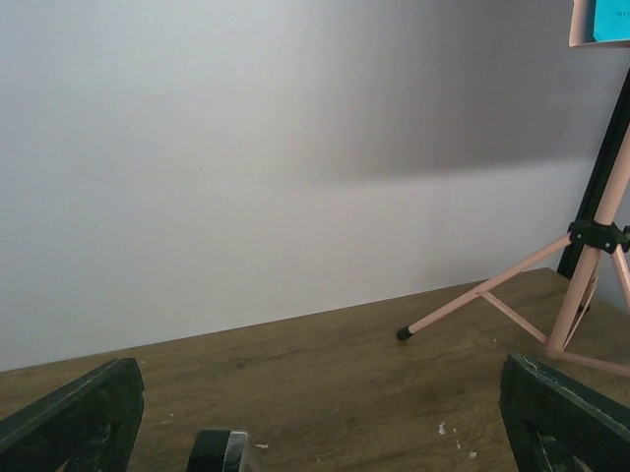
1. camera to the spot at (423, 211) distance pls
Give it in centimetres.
71.0
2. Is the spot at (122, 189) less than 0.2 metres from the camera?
No
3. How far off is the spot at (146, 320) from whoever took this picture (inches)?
24.5
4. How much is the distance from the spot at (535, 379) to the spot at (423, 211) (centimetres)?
65.3
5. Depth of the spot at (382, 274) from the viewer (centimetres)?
74.1
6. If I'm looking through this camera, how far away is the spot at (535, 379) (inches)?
3.1
